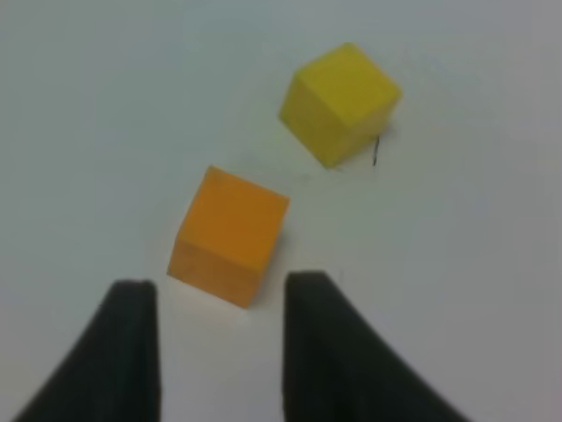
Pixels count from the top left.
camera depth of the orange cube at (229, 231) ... 361 mm
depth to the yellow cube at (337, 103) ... 410 mm
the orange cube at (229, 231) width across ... 40 mm
